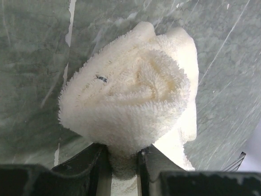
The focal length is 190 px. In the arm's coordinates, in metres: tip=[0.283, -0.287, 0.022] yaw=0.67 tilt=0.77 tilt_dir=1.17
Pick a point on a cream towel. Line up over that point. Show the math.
Cream towel: pixel (133, 94)
Going straight down, the gripper lands at: (112, 119)
Error right in the picture ≈ -0.009 m (measured parallel to the ground, though from here the point appears right of the landing spot)
Error up in the picture ≈ 0.043 m
Picture right, in the arm's axes = (cos(yaw), sin(yaw)) = (cos(0.67), sin(0.67)) = (0.784, 0.621)
Picture up, in the arm's axes = (-sin(yaw), cos(yaw)) = (-0.621, 0.784)
Move = error right · picture right + error up · picture up = -0.009 · (0.784, 0.621) + 0.043 · (-0.621, 0.784) = (-0.034, 0.028) m
Target = tip + move = (0.283, -0.287) + (-0.034, 0.028) = (0.249, -0.259) m
Distance to move = √((-0.034)² + 0.028²) = 0.044 m
Lined up already (within 0.02 m)? 0.044 ≥ 0.02, so no
